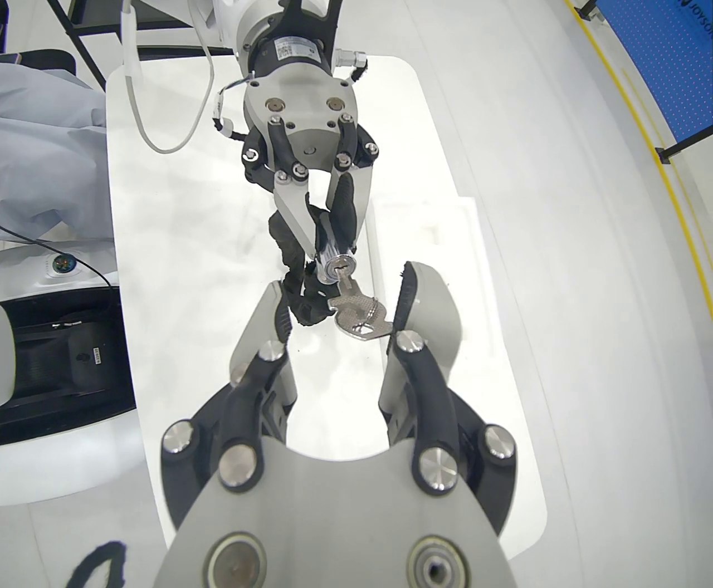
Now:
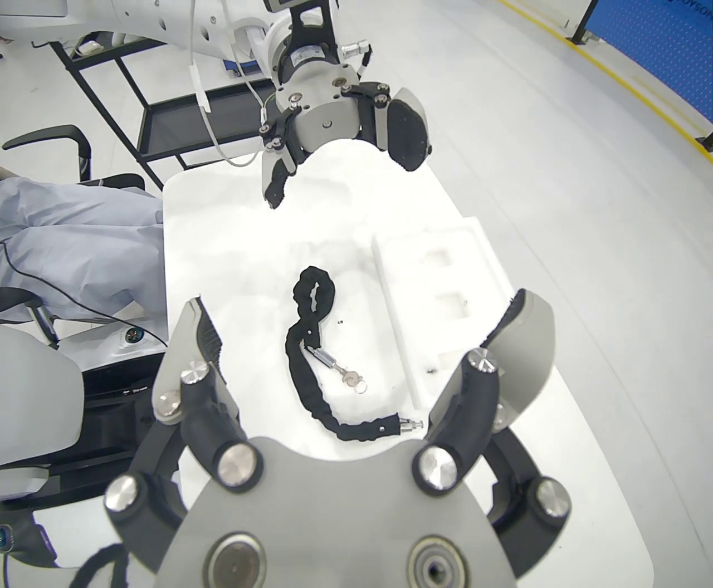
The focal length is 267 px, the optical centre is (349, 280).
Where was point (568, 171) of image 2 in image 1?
[541, 152]
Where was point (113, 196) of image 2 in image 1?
[37, 81]
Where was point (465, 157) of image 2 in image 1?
[452, 111]
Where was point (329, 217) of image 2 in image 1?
hidden
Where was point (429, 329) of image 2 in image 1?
hidden
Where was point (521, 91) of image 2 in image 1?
[520, 52]
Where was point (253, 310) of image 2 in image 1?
[226, 263]
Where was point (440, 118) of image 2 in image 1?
[437, 59]
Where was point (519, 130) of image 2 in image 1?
[509, 95]
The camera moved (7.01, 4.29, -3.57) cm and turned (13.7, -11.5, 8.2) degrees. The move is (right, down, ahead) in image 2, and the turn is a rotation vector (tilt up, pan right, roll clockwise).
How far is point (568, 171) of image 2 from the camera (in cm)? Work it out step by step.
Same point in image 1: (541, 152)
Lens distortion: too large to triangulate
Depth by eye ~ 143.7 cm
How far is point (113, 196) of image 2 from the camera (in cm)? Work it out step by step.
Same point in image 1: (37, 81)
Lens distortion: too large to triangulate
Depth by eye ~ 66.9 cm
